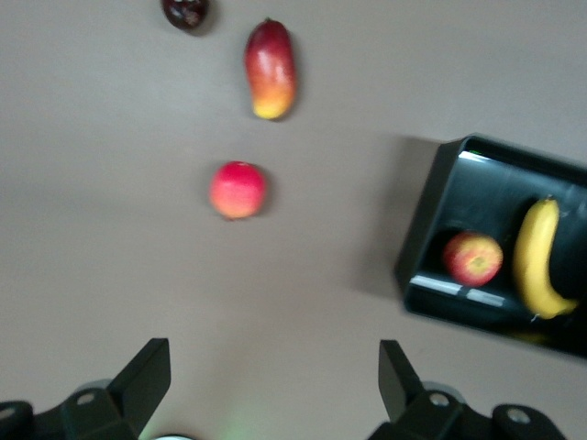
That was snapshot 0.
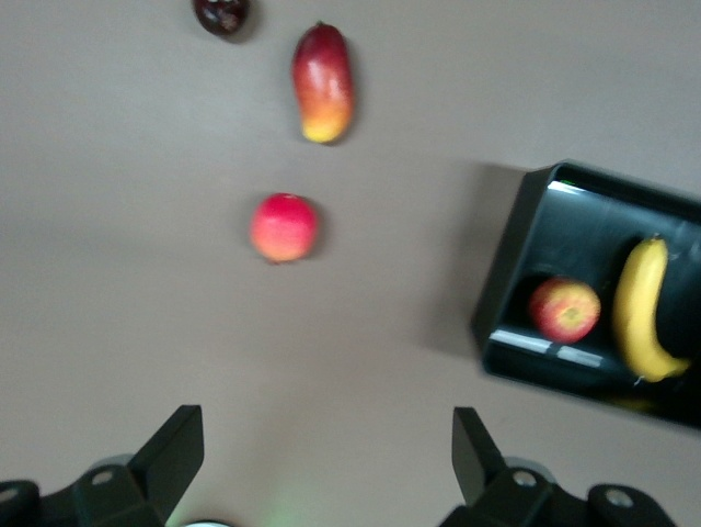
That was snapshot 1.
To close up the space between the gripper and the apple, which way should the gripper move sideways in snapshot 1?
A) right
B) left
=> A
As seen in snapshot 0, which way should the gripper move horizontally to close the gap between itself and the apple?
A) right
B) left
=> A
